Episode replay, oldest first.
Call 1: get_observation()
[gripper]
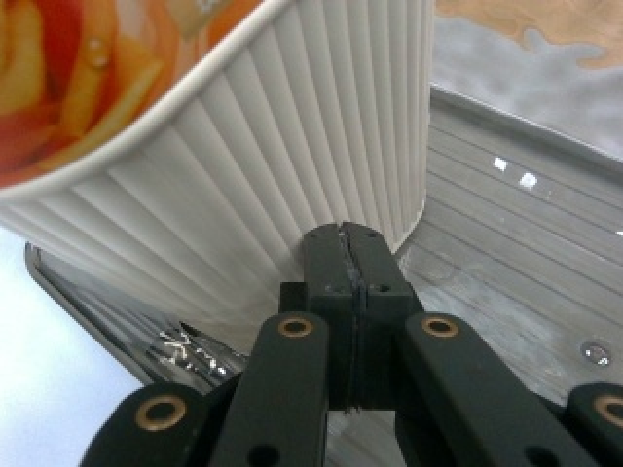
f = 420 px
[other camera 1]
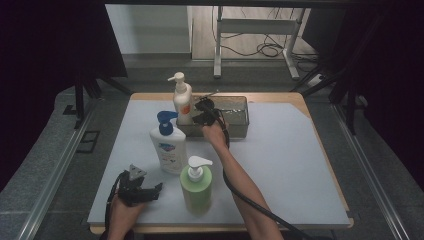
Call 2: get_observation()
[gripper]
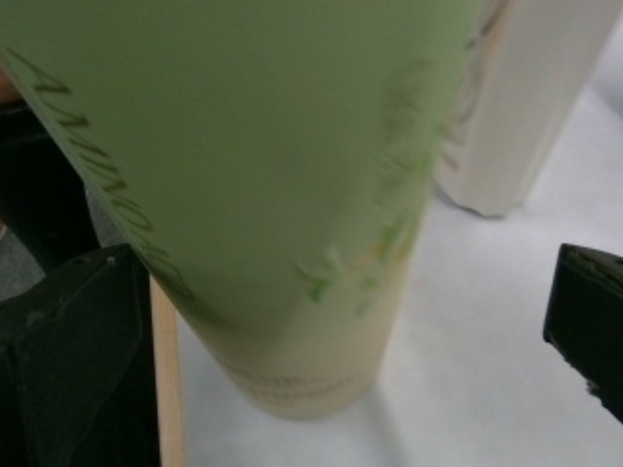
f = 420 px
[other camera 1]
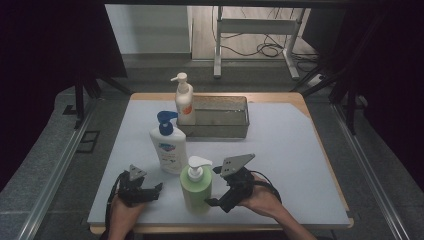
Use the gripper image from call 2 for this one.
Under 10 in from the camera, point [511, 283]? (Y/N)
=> Y
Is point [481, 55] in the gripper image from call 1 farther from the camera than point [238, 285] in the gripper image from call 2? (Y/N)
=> Y
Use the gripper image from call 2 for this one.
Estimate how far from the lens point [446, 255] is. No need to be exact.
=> 9 in
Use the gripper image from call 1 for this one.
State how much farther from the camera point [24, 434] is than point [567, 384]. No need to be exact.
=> 1 in
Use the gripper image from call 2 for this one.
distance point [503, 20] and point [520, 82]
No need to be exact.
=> 1 in
